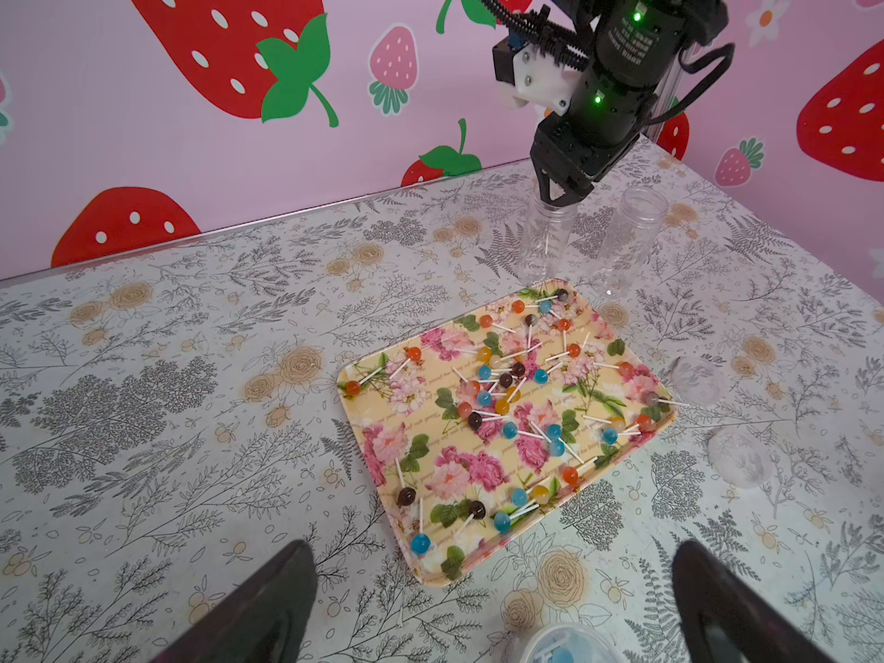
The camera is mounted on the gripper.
In camera coordinates, the floral tray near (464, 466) has a depth of 13 inches.
The floral tray lies to the gripper's left.
From the end effector fingertips to the grey fern-print table cover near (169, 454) it is 15 inches.
